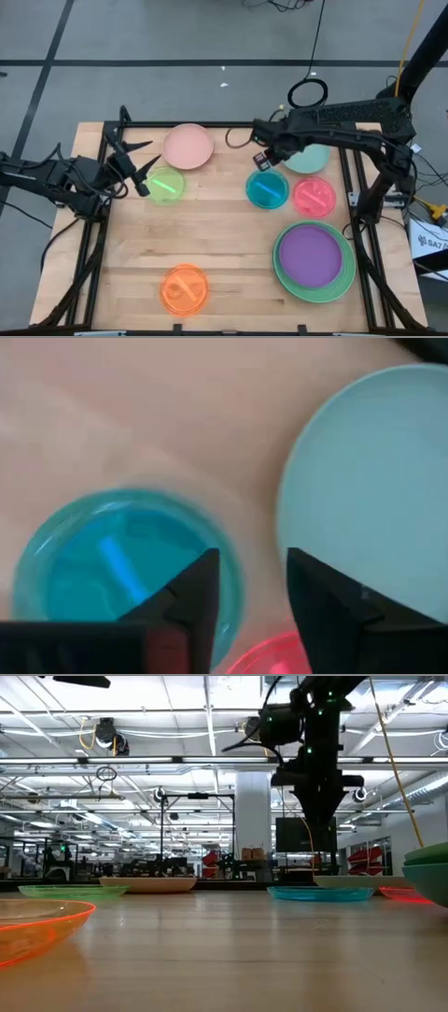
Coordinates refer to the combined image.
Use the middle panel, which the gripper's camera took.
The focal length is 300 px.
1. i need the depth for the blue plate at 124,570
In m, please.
Approximately 0.218 m.
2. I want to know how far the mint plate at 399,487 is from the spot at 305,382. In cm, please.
It's about 11.5 cm.
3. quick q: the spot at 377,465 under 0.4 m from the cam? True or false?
True.
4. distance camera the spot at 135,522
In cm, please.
About 21.5 cm.
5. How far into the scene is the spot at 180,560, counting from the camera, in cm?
Looks like 22.4 cm.
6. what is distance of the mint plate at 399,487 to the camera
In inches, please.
The camera is 9.8 in from the mint plate at 399,487.
